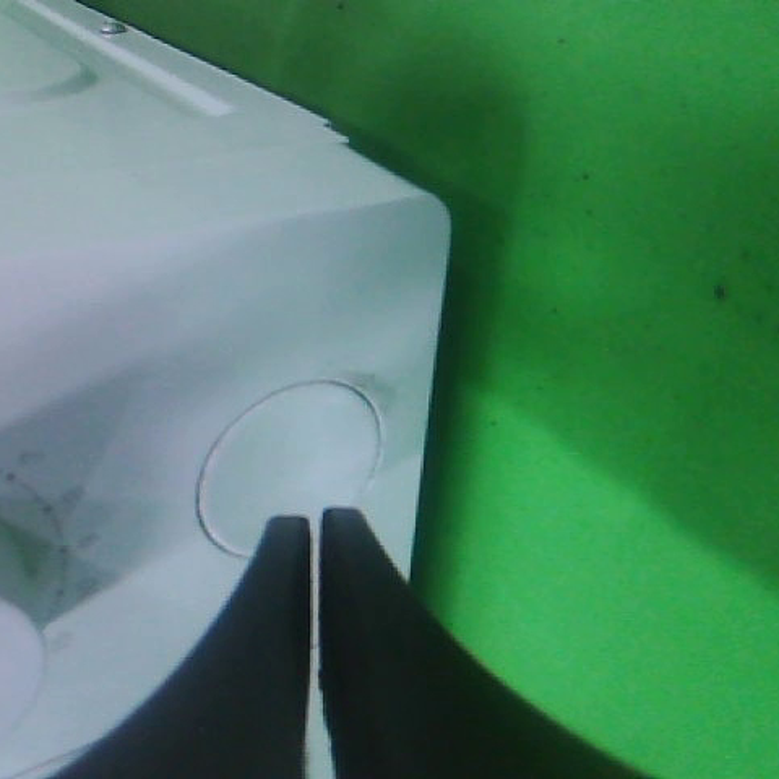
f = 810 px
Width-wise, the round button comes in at 34 millimetres.
